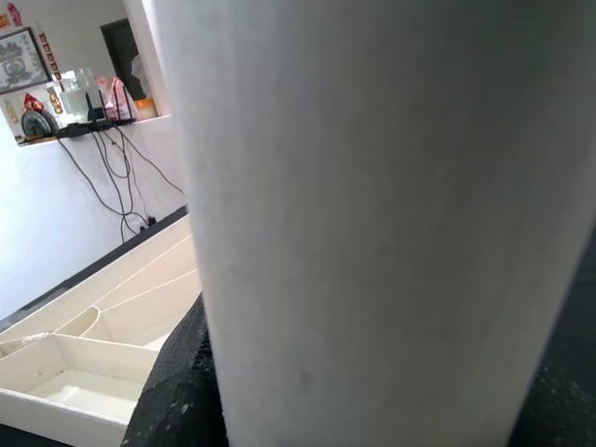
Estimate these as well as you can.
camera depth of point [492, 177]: 0.05 m
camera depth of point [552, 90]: 0.04 m
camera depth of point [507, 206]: 0.05 m
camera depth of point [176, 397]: 0.06 m
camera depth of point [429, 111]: 0.04 m
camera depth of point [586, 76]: 0.04 m
